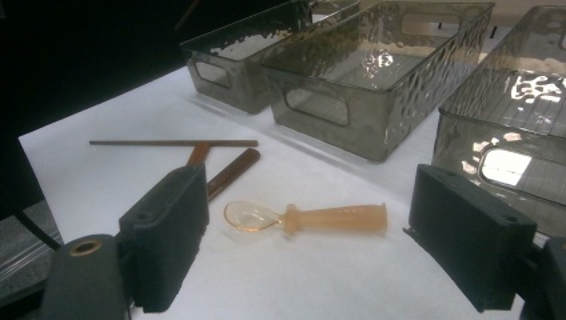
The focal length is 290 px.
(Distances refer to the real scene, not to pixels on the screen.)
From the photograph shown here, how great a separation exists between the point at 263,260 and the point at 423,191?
158mm

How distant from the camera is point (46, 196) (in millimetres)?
328

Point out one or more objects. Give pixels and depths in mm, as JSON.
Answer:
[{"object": "amber spoon", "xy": [307, 218], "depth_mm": 234}]

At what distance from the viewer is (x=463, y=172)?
8.28 inches

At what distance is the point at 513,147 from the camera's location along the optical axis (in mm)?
178

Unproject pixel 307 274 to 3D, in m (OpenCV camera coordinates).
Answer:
(0.018, 0.081, 0.207)

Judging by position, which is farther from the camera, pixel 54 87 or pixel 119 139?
pixel 54 87

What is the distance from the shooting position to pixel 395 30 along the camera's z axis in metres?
0.449

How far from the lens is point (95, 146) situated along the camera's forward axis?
0.398 meters

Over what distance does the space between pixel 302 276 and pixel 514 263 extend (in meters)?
0.159

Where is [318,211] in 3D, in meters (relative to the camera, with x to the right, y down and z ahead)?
(0.030, 0.041, 0.236)

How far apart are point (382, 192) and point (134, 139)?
1.072 ft

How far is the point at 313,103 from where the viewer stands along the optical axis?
0.964ft

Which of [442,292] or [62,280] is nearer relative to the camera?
[62,280]

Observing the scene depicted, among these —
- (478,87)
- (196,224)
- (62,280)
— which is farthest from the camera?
(478,87)

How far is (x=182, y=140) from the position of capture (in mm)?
371

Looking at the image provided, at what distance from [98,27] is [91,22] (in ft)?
0.069

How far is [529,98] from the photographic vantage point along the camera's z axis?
1.050 feet
